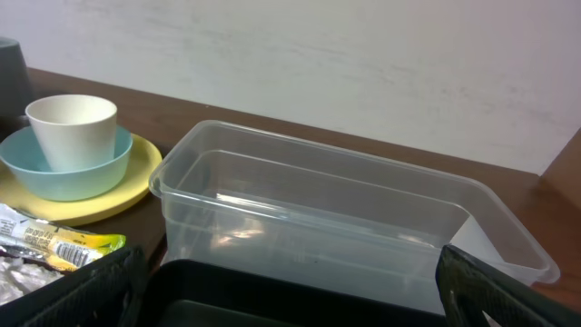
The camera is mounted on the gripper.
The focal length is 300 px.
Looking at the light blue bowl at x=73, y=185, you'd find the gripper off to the right in this shot.
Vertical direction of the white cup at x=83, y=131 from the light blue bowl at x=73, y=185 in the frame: up
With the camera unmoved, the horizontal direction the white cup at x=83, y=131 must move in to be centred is right.
